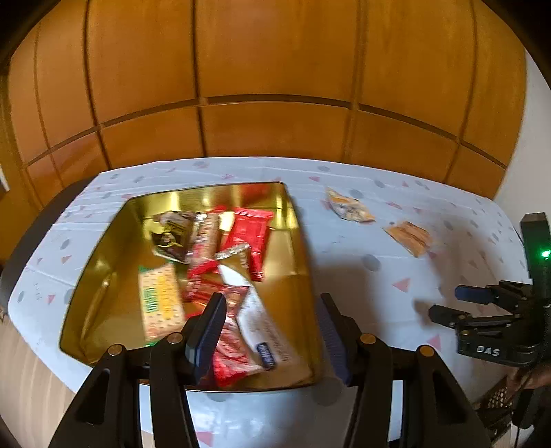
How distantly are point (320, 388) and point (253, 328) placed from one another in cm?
9.1

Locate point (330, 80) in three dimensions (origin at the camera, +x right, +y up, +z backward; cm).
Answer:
(13.8, 37.4, -37.6)

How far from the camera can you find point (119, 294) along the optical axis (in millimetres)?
227

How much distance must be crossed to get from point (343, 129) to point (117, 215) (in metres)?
0.531

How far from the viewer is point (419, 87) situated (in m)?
0.333

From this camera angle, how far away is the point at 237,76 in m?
0.383

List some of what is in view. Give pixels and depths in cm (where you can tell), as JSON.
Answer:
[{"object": "yellow cracker pack", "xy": [160, 300], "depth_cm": 20.4}, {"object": "floor", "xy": [31, 379]}, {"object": "gold-lined tin box", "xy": [103, 276], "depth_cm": 23.2}]

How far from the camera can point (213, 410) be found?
0.144 m

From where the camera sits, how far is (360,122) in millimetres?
444

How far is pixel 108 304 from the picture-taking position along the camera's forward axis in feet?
0.697

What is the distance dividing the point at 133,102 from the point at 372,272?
0.690m

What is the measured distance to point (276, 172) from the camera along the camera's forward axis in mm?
443

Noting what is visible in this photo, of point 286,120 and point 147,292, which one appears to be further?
point 286,120

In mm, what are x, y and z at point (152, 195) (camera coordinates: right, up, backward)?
(-197, 75, -308)

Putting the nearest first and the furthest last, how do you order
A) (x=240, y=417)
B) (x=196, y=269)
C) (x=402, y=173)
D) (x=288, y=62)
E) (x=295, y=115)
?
1. (x=240, y=417)
2. (x=196, y=269)
3. (x=288, y=62)
4. (x=295, y=115)
5. (x=402, y=173)

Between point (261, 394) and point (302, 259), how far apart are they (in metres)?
0.142

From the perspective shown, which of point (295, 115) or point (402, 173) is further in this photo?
point (402, 173)

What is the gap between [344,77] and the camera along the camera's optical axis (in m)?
0.364
